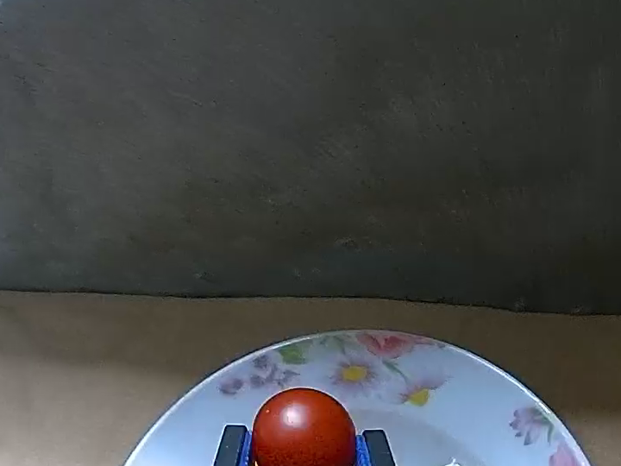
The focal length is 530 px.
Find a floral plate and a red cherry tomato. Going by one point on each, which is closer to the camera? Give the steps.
Floral plate: at (444, 406), depth ≈ 16.9 cm
Red cherry tomato: at (304, 433), depth ≈ 11.1 cm
Compare the depths: 11.1 < 16.9
Closer to the camera: red cherry tomato
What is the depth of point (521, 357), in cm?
19.8
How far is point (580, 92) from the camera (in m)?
0.120
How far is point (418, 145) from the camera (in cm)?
15.5
